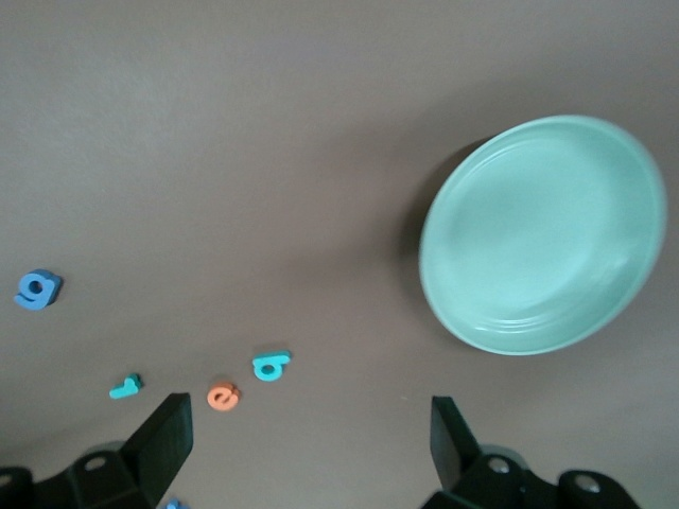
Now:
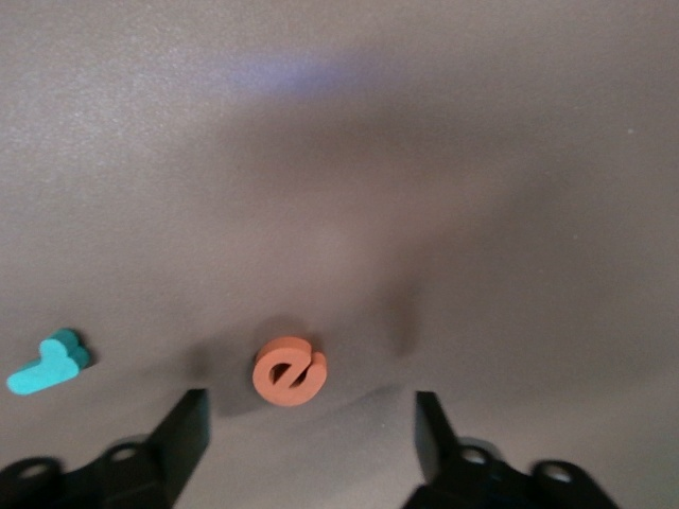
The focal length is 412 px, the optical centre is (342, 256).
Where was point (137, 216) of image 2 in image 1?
[167, 335]
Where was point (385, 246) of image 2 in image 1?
[263, 351]
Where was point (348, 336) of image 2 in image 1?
[248, 383]
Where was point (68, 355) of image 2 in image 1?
[134, 384]
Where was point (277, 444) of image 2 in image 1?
[216, 425]
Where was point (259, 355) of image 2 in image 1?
[211, 389]
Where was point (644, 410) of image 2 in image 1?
[381, 423]
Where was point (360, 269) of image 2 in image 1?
[253, 359]
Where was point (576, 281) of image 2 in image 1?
[343, 368]
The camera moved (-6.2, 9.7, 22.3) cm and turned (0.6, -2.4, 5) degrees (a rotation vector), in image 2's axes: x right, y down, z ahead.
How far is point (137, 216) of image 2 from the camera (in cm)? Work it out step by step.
In image 1: (167, 335)
Lens distortion: small
Corrected for the turn = (167, 335) rotated by (-0.6, 2.4, -5) degrees = (194, 352)
Disparity in y = 352 − 216 = 136 px
Pixels from centre = 352 − 256 = 96 px
Depth = (focal length × move down − pixels from centre × move ahead) ÷ disparity = (412 × 9.7 − 96 × 22.3) ÷ 136 = (3996.4 − 2140.8) ÷ 136 = 1855.6 ÷ 136 = 13.6 cm
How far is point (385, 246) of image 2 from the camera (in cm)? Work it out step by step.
In image 1: (263, 351)
Lens distortion: small
Corrected for the turn = (263, 351) rotated by (-0.6, 2.4, -5) degrees = (289, 361)
Disparity in y = 361 − 246 = 115 px
Pixels from centre = 361 − 256 = 105 px
Depth = (focal length × move down − pixels from centre × move ahead) ÷ disparity = (412 × 9.7 − 105 × 22.3) ÷ 115 = (3996.4 − 2341.5) ÷ 115 = 1654.9 ÷ 115 = 14.4 cm
